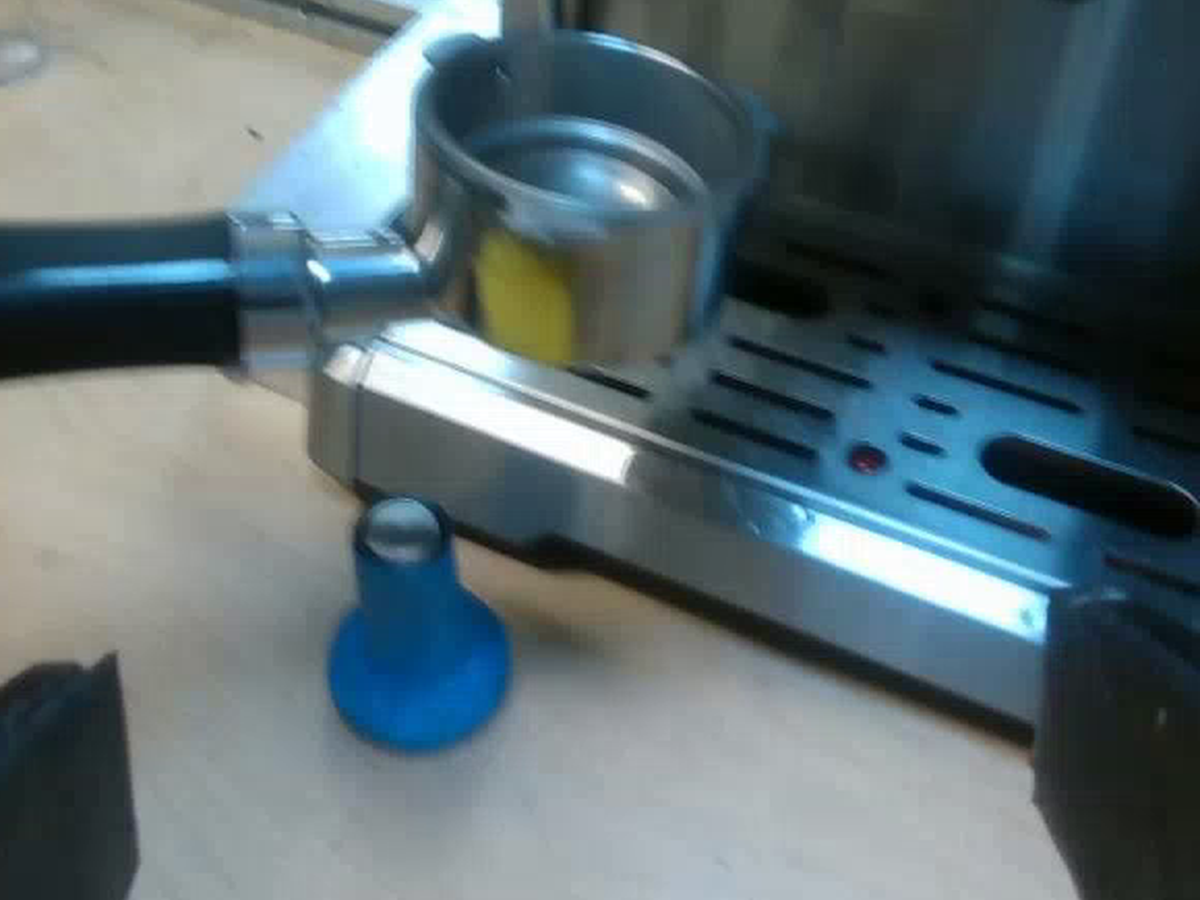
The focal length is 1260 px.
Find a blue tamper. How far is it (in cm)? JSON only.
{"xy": [412, 640], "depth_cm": 32.2}
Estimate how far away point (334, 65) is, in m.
0.554
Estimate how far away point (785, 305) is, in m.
0.381
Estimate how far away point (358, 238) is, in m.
0.215
